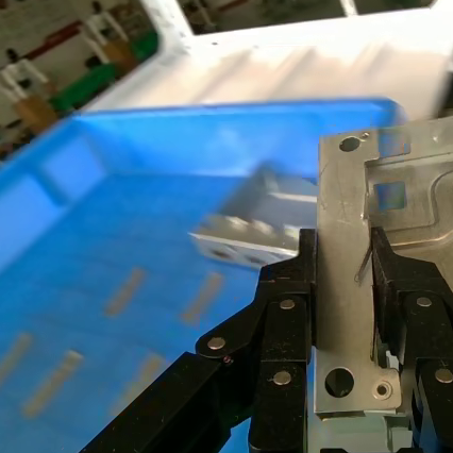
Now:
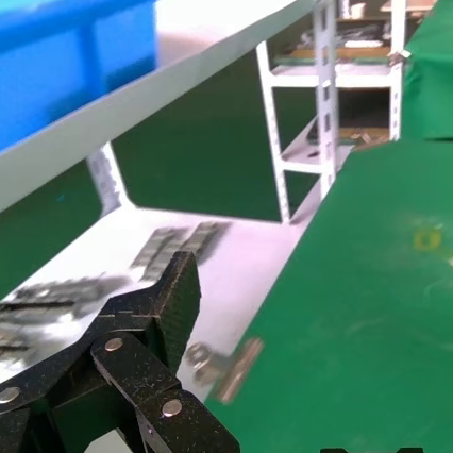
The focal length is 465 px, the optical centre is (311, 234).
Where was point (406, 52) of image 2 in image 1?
out of view
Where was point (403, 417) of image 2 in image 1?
out of view
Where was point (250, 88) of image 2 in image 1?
hidden
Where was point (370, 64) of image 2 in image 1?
out of view
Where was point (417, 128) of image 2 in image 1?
out of view
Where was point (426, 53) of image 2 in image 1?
out of view
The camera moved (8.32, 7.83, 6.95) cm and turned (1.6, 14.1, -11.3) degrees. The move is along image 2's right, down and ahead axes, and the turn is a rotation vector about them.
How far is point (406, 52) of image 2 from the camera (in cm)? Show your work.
Match in image 1: out of view, so can't triangulate
Depth by eye ~ 150.0 cm
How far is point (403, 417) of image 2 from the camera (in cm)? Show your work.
Match in image 1: out of view, so can't triangulate
Depth by eye ~ 39.5 cm
